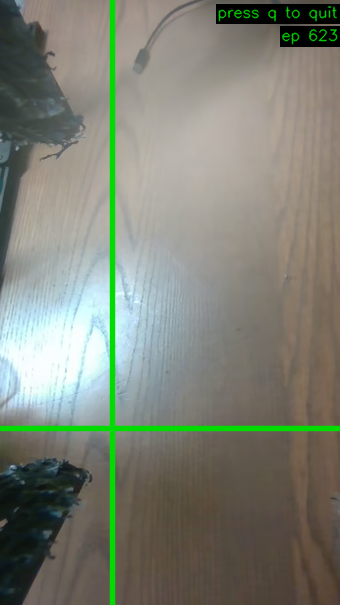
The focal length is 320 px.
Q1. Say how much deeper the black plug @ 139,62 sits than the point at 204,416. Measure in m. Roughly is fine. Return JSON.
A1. {"result_m": 0.14}

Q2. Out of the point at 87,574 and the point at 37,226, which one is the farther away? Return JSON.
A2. {"result": "point at 37,226"}

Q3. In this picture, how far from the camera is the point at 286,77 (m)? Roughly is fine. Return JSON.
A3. {"result_m": 0.43}

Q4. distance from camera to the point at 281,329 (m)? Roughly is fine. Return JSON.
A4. {"result_m": 0.36}

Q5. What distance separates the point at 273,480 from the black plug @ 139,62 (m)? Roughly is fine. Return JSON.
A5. {"result_m": 0.61}

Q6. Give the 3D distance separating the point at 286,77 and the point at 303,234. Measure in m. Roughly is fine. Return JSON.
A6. {"result_m": 0.24}

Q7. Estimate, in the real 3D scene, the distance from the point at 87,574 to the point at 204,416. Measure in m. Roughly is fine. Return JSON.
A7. {"result_m": 0.20}

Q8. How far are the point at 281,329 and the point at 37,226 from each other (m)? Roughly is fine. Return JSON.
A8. {"result_m": 0.37}

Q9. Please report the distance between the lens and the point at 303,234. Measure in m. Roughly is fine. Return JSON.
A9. {"result_m": 0.37}

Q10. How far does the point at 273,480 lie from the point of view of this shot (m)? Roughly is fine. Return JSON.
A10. {"result_m": 0.32}

